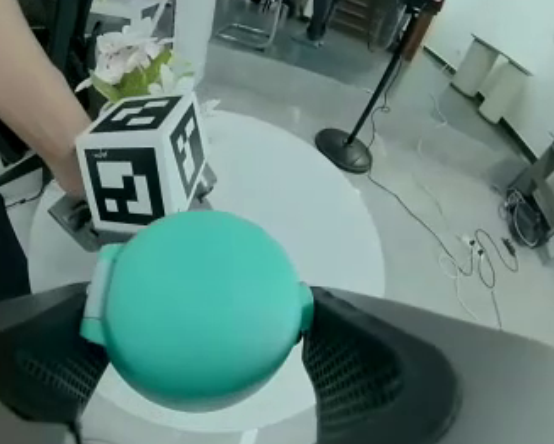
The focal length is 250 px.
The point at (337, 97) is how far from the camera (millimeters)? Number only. 1917
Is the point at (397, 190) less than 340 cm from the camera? yes
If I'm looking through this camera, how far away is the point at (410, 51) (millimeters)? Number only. 3144
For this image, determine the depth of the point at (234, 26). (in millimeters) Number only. 2010
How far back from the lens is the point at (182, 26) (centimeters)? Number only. 139.3
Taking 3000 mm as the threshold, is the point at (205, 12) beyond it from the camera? no
